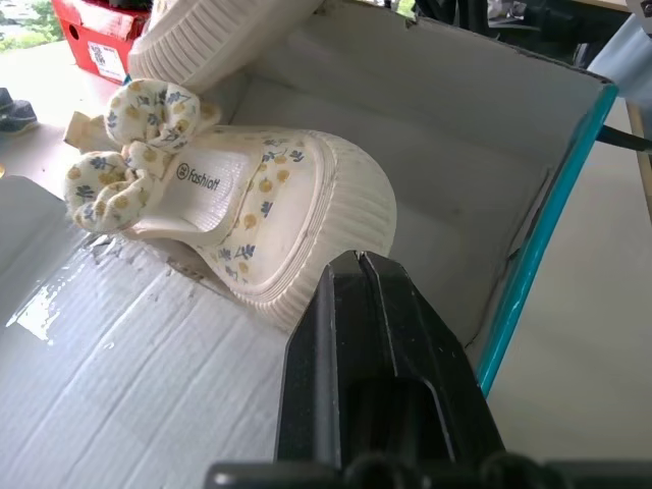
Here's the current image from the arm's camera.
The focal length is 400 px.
Query: Which is farther away in this picture, the boxed shoe located at x=256, y=219 or the surface at x=448, y=337? Answer in a sentence.
Result: Given the boxed shoe located at x=256, y=219 and the surface at x=448, y=337, the farther one from the lens is the boxed shoe located at x=256, y=219.
Query: How far back from the lens is the surface at x=193, y=132? Answer in a sentence.
Result: The z-distance from the camera to the surface at x=193, y=132 is 16.7cm.
Query: What distance separates the surface at x=85, y=419 from the camera? Answer in a sentence.
Result: The z-distance from the camera to the surface at x=85, y=419 is 16.4cm.
Query: Between the boxed shoe located at x=256, y=219 and the surface at x=193, y=132, what's the distance? Answer in a sentence.
Result: The estimated distance from the surface at x=193, y=132 to the boxed shoe located at x=256, y=219 is 5.1cm.
Query: Tell me the distance from the viewpoint to the surface at x=89, y=445. Answer in a sentence.
Result: The photo places the surface at x=89, y=445 at a depth of 16.0cm.
